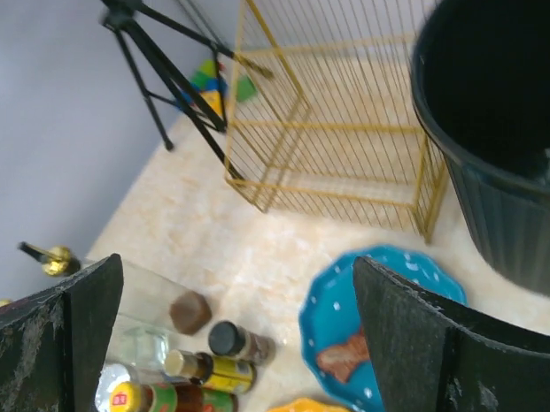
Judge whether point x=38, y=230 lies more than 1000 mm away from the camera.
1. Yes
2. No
2. No
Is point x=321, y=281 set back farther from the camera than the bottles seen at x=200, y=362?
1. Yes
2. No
1. Yes
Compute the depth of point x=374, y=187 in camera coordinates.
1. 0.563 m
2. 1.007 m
1. 0.563 m
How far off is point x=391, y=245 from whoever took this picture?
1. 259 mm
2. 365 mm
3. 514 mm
3. 514 mm
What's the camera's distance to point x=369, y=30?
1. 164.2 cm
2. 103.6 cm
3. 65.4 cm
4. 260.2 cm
3. 65.4 cm
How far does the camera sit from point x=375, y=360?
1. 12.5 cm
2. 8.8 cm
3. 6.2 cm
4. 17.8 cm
1. 12.5 cm
